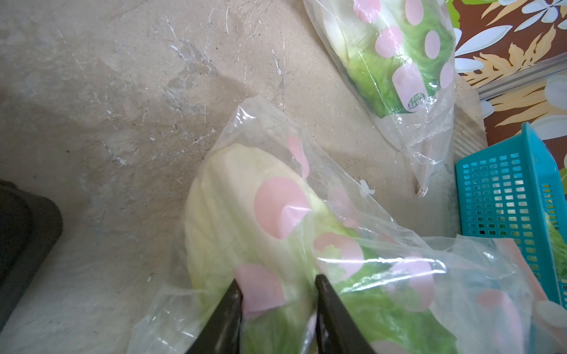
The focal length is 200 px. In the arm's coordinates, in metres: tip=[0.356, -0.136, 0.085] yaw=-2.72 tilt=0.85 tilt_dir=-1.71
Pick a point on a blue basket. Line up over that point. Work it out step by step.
Blue basket: pixel (508, 180)
Going straight down, the gripper lands at: (282, 287)
Offset right in the picture ≈ 0.422 m
Offset up in the picture ≈ 0.090 m
Picture right, in the arm's axes = (cos(yaw), sin(yaw)) = (cos(-2.72), sin(-2.72)) = (-0.912, -0.409)
Picture up, in the arm's axes = (-sin(yaw), cos(yaw)) = (0.409, -0.912)
Move = offset right × picture right + offset up × picture up = 0.422 × (-0.912, -0.409) + 0.090 × (0.409, -0.912) = (-0.348, -0.255) m
Goal = tip + move = (0.356, -0.136) + (-0.348, -0.255) = (0.008, -0.391) m
Length of the move = √((-0.348)² + (-0.255)²) = 0.431 m
Lined up before the move (within 0.02 m)? 0.431 ≥ 0.02, so no
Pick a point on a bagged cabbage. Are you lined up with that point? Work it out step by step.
Bagged cabbage: pixel (388, 41)
Going straight down, the gripper lands at: (282, 287)
Offset right in the picture ≈ 0.123 m
Offset up in the picture ≈ 0.193 m
Picture right, in the arm's axes = (cos(yaw), sin(yaw)) = (cos(-2.72), sin(-2.72)) = (-0.912, -0.409)
Picture up, in the arm's axes = (-sin(yaw), cos(yaw)) = (0.409, -0.912)
Move = offset right × picture right + offset up × picture up = 0.123 × (-0.912, -0.409) + 0.193 × (0.409, -0.912) = (-0.033, -0.226) m
Goal = tip + move = (0.356, -0.136) + (-0.033, -0.226) = (0.323, -0.362) m
Length of the move = √((-0.033)² + (-0.226)²) = 0.228 m
Lined up (within 0.02 m)? 0.228 ≥ 0.02, so no
